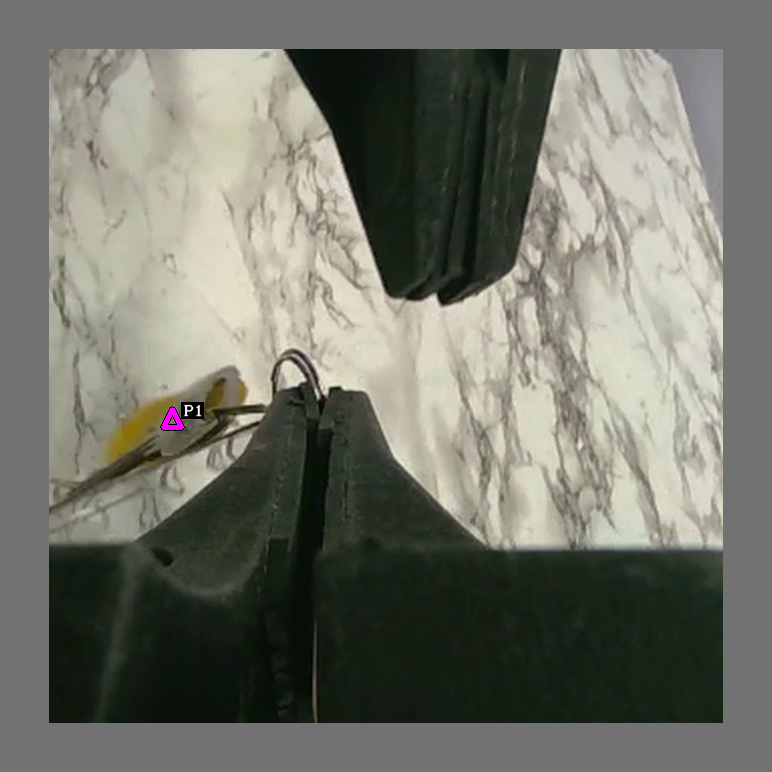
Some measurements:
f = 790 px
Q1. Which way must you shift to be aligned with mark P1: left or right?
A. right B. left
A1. B

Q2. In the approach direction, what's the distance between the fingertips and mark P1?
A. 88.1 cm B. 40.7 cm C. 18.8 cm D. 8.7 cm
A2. D

